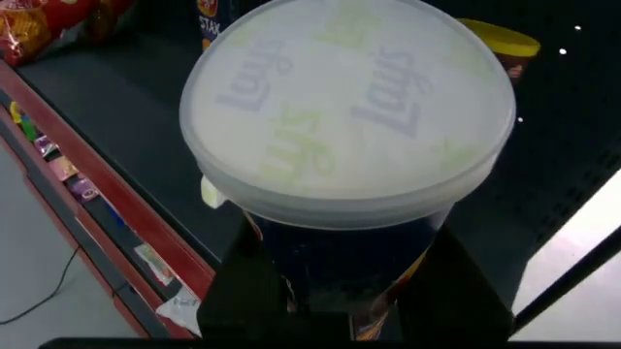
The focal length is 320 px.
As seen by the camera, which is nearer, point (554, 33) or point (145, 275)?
point (554, 33)

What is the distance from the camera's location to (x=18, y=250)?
1.180 metres

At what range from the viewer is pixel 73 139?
0.418m

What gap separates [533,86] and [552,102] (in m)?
0.024

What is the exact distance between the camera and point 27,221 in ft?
4.149

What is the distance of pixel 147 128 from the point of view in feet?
1.454

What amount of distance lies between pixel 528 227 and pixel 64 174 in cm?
106.5

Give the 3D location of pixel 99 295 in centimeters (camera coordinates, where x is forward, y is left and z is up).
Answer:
(109.5, 74.1, -41.2)

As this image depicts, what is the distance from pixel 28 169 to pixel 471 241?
1707 millimetres

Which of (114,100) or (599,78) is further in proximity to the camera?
(114,100)

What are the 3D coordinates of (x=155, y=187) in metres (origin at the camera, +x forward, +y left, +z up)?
(0.356, 0.176, -0.012)

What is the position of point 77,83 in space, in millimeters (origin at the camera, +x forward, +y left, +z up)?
(520, 390, 156)

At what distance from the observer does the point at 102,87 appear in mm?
517

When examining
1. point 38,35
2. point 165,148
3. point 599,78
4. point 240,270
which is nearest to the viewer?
point 240,270

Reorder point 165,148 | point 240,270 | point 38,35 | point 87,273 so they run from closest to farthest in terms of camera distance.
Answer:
point 240,270, point 165,148, point 38,35, point 87,273

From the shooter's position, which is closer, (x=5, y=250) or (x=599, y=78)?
(x=599, y=78)

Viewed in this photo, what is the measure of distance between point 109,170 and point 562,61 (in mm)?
492

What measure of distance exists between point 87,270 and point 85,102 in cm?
93.7

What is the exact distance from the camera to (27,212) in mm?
1291

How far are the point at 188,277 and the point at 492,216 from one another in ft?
1.155

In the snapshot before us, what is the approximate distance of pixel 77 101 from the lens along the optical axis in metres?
0.479

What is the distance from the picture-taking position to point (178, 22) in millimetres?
657

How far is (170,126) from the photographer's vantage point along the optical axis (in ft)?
1.477
